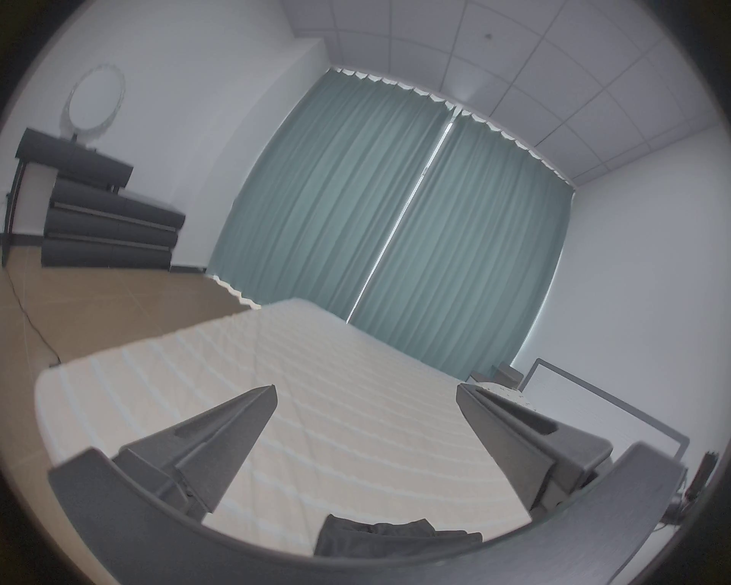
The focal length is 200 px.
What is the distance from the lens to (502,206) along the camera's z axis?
5.215 feet

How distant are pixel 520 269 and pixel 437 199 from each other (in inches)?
41.67

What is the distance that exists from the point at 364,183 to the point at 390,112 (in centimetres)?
91.7

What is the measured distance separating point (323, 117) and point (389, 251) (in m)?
1.641

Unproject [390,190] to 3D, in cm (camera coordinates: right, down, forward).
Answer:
(22.9, -92.7, 165.4)

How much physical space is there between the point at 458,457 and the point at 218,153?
2.473 metres

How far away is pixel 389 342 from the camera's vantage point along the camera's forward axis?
174.3 centimetres

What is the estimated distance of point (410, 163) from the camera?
162.4cm

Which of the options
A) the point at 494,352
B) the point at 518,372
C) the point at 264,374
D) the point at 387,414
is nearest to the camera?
the point at 264,374

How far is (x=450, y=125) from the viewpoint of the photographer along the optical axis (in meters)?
1.557

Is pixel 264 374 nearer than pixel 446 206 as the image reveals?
Yes

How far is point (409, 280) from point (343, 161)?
1.281 m

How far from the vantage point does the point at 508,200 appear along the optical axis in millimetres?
1580

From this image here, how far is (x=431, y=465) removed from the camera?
1.374ft

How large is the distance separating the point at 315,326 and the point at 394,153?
1709 mm

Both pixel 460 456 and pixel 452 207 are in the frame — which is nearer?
pixel 460 456

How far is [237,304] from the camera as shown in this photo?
1671 mm

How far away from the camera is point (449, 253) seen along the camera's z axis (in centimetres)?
165.9

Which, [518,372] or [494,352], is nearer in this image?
[518,372]

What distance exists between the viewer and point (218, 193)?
4.865ft

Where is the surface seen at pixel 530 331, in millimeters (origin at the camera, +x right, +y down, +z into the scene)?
(1681, 387, 1622)

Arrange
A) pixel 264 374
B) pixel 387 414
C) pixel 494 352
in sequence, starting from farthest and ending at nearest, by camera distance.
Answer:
pixel 494 352, pixel 387 414, pixel 264 374

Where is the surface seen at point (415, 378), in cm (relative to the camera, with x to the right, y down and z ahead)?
(28.1, 47.6, 102.8)
